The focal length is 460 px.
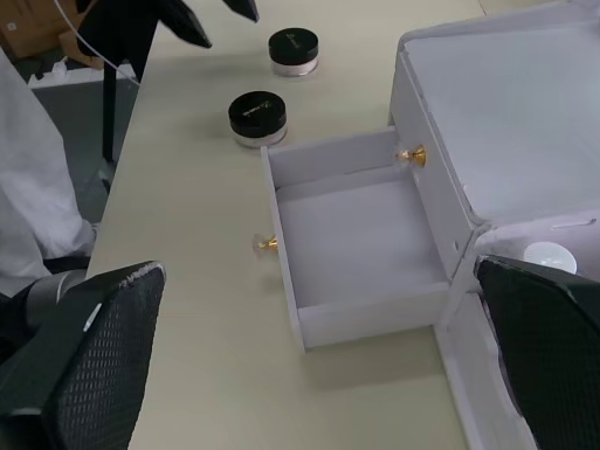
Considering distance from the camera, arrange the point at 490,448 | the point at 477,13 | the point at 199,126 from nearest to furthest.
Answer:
the point at 490,448, the point at 199,126, the point at 477,13

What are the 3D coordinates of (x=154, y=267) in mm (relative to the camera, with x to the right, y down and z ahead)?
(-31, 9, 98)

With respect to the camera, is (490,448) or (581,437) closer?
(581,437)

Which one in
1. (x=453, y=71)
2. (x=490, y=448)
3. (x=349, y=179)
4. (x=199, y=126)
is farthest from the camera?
(x=199, y=126)

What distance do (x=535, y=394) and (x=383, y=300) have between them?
0.178 meters

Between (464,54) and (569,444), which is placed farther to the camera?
(464,54)

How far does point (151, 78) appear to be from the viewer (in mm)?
489

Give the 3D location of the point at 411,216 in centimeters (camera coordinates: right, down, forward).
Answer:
(8.2, -0.6, 34.5)

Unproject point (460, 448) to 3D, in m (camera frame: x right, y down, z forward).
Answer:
(0.094, 0.131, 0.267)

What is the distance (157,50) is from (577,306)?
0.538m

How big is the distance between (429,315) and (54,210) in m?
0.938

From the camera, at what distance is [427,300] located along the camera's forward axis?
27.3cm

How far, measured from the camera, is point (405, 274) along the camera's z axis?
31.9cm

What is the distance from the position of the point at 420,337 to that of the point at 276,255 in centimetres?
11.9

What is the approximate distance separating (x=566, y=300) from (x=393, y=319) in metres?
0.215

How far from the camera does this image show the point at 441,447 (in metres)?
0.267

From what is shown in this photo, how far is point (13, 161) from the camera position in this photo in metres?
0.878

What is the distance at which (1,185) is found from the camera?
0.884 m

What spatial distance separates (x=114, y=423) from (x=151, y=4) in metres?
0.423

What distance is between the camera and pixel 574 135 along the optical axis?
0.819 feet

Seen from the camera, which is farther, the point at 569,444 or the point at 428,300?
the point at 428,300

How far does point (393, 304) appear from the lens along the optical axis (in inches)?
10.46

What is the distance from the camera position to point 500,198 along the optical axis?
0.742 ft
